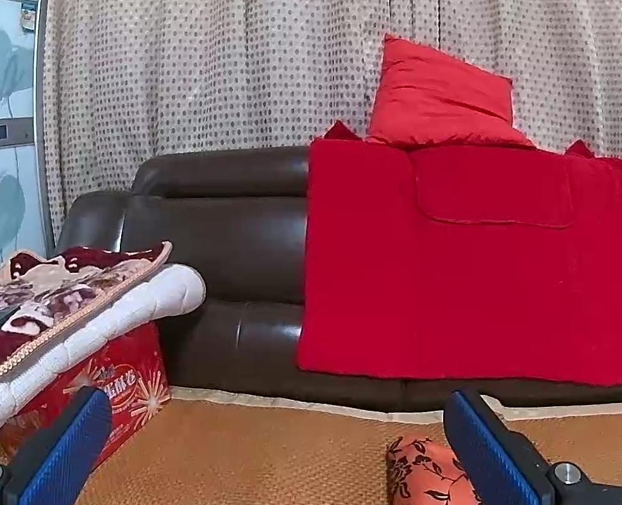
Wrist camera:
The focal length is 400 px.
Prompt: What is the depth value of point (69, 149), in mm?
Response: 1118 millimeters.

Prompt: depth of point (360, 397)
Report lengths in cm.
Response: 75.5 centimeters.

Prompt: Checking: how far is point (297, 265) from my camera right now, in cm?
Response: 84.4 centimeters.

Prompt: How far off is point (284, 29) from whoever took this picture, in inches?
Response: 39.2 inches.

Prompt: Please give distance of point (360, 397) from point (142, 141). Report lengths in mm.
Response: 951 millimeters.

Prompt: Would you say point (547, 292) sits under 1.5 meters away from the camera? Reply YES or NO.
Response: YES.

